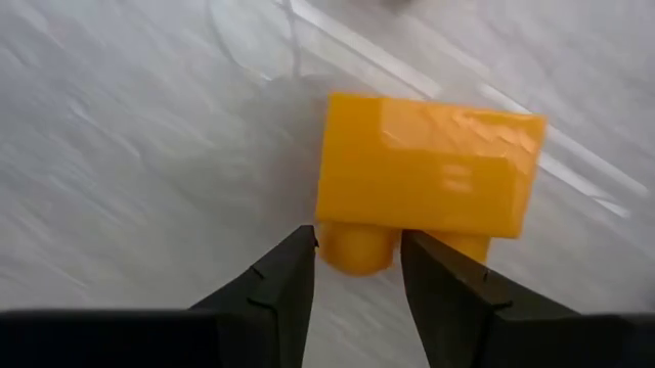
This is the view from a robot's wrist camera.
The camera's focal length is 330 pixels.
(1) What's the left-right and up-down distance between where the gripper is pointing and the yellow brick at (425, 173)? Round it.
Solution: Right by 1 inch, up by 1 inch
